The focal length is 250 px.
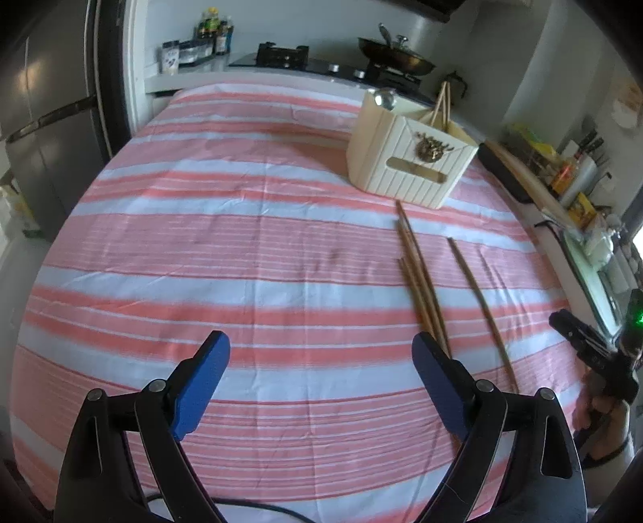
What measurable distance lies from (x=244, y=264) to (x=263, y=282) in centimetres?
2.7

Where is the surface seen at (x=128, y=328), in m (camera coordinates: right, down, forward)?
(-0.164, 0.053, 0.163)

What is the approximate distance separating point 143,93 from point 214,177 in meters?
0.58

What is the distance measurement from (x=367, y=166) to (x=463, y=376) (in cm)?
29.3

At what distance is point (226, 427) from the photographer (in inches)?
5.60

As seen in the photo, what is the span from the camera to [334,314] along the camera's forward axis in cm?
21.9

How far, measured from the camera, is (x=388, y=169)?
305 mm

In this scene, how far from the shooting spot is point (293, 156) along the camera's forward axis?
353mm

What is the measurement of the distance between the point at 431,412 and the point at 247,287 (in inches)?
7.92

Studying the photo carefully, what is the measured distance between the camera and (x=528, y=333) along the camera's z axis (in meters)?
0.26

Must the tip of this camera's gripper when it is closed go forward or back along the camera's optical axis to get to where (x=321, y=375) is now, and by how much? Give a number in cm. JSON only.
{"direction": "forward", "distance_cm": 5.3}

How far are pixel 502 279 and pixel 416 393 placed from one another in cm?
24.5

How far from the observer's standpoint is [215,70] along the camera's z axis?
495mm

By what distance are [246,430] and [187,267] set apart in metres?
0.15

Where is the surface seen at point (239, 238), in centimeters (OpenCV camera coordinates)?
(-8.2, -2.8, 24.5)

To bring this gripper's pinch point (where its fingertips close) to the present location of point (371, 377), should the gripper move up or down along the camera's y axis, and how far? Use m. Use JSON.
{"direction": "down", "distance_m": 0.058}

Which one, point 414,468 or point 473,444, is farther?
point 414,468

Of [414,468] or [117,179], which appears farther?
[117,179]

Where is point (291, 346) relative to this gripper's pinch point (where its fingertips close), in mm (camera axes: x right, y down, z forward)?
(-22, 30, 62)

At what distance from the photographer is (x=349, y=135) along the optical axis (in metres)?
0.44

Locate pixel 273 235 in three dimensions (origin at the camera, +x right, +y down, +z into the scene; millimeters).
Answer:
(-48, -32, 256)

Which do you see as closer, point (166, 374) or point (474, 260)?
point (166, 374)

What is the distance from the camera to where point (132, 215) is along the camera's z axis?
9.00 inches

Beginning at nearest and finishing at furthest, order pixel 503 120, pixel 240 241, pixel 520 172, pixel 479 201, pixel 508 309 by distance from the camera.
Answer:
1. pixel 240 241
2. pixel 508 309
3. pixel 479 201
4. pixel 520 172
5. pixel 503 120

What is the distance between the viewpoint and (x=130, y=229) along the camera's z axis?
0.22 meters

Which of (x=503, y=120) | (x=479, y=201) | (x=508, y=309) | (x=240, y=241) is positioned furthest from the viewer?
(x=503, y=120)

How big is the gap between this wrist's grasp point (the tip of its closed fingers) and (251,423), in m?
0.10
